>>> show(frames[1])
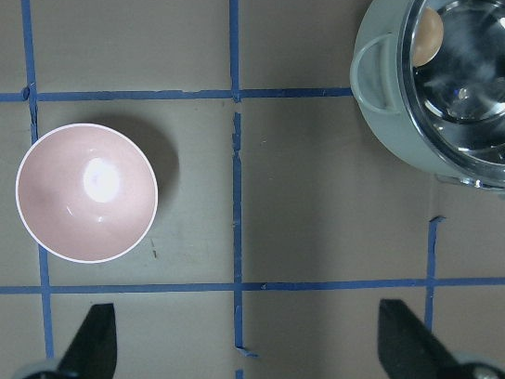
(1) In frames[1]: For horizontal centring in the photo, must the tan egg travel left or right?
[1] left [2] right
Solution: 1
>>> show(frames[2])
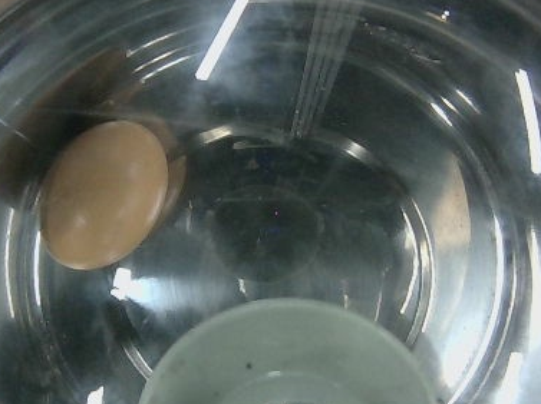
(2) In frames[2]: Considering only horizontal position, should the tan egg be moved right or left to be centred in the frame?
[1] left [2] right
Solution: 2
